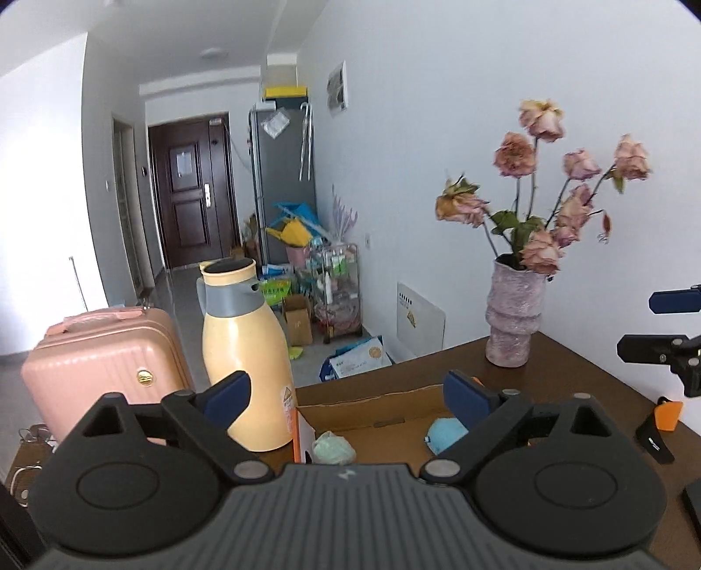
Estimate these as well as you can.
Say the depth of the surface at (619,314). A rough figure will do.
About 57 cm from the camera.
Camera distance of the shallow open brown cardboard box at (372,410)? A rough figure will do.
That's 55 cm.
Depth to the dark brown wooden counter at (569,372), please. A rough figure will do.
It's about 63 cm away.
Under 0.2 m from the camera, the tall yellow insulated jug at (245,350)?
nope
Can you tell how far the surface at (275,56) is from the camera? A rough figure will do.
The depth is 287 cm.
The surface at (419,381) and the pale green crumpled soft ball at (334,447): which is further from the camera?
the surface at (419,381)
